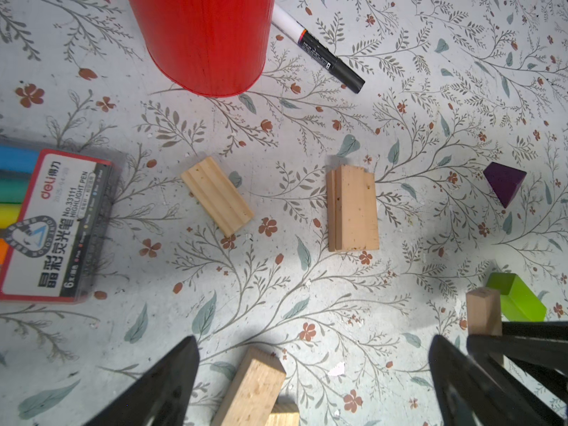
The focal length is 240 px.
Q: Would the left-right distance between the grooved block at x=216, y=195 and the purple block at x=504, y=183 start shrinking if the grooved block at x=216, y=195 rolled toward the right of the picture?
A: Yes
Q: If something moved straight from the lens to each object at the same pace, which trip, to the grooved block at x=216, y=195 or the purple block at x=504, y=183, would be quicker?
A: The grooved block
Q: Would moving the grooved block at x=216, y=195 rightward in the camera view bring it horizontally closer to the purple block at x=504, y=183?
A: Yes
